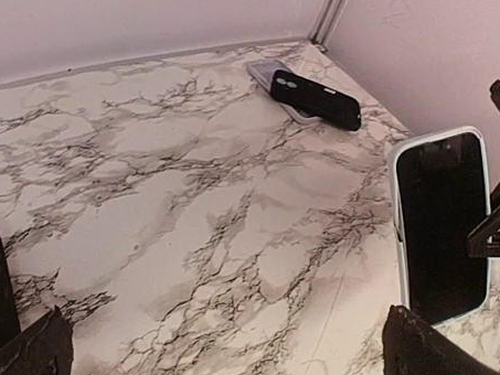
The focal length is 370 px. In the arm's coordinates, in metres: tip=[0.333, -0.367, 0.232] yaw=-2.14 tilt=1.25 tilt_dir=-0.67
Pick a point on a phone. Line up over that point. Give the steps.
Phone: at (438, 170)
Spot straight below the gripper: below the picture
Gap right in the picture ≈ 0.159 m
Gap up in the picture ≈ 0.117 m
Picture right, in the arm's axes = (cos(yaw), sin(yaw)) = (cos(-2.14), sin(-2.14)) = (-0.539, -0.842)
Picture up, in the arm's axes = (-sin(yaw), cos(yaw)) = (0.842, -0.539)
Move = gap right × picture right + gap up × picture up = 0.159 × (-0.539, -0.842) + 0.117 × (0.842, -0.539) = (0.013, -0.197) m
New position = tip + move = (0.333, -0.367) + (0.013, -0.197) = (0.346, -0.564) m
Distance to move = √(0.013² + (-0.197)²) = 0.197 m
Lined up already (within 0.02 m)? 0.197 ≥ 0.02, so no
